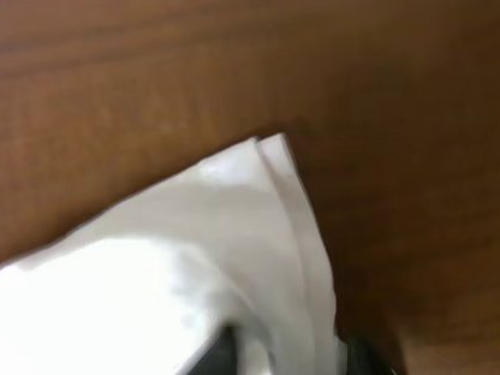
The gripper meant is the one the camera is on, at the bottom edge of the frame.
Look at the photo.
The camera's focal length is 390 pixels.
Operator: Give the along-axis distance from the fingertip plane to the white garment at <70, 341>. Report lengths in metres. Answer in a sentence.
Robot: Moving straight along its axis, the tool tip reaches the level of the white garment at <70, 341> after 0.025 m.
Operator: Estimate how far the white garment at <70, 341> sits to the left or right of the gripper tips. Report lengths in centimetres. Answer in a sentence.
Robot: The off-center distance of the white garment at <70, 341> from the gripper centerline is 7.2 cm to the left.
